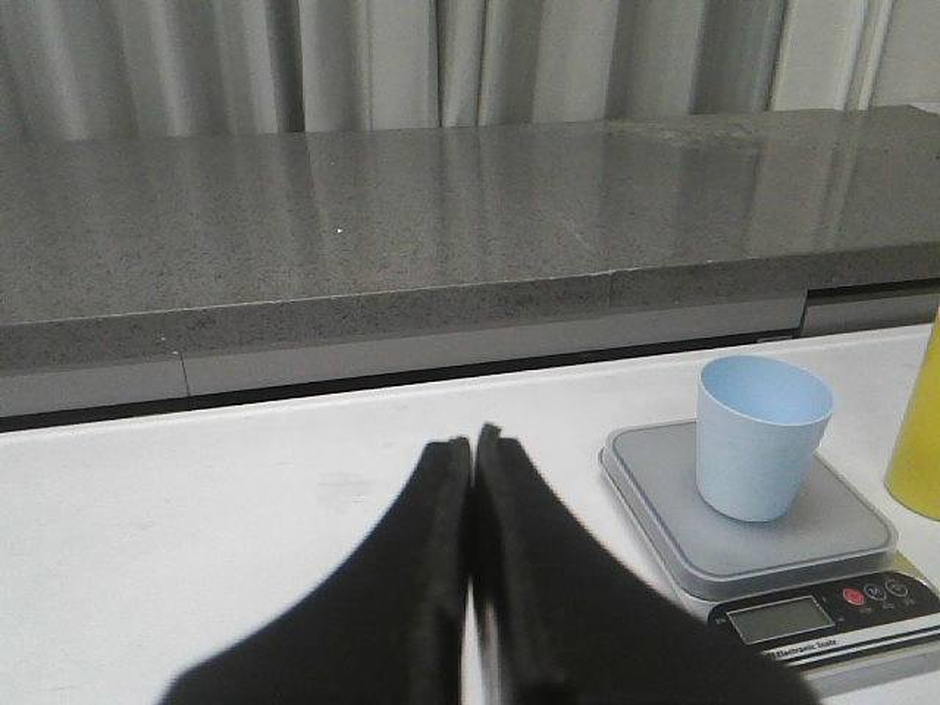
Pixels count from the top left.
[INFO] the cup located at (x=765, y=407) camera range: 46cm.
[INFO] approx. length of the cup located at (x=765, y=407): 10cm.
